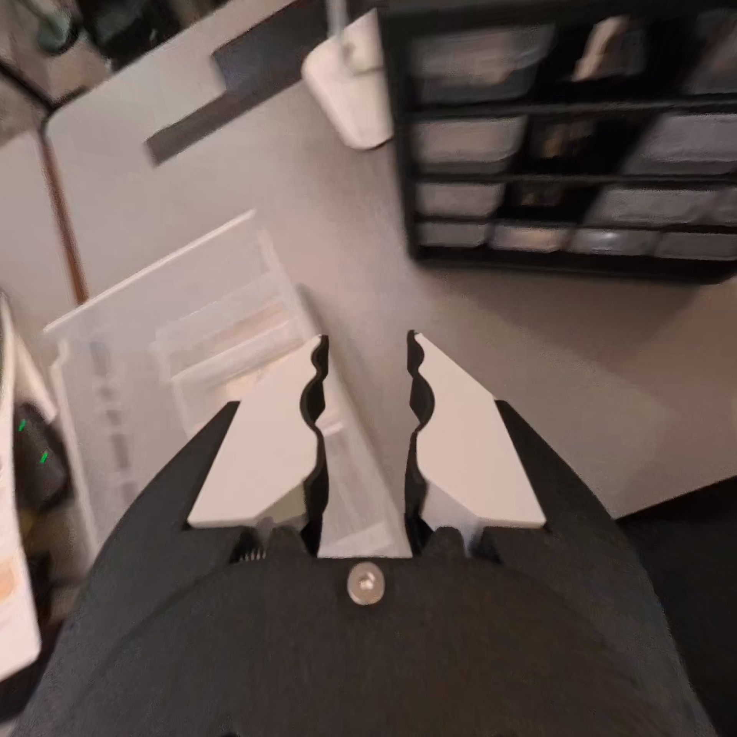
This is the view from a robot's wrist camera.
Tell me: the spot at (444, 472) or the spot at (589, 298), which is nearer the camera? spot at (444, 472)
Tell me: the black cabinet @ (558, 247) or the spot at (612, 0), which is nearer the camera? spot at (612, 0)
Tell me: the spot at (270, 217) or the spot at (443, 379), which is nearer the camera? spot at (443, 379)
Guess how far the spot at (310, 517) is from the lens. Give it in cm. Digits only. 7.5
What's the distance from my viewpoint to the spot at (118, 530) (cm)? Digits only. 6.0
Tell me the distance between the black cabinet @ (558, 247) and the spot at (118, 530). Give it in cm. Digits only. 30.8
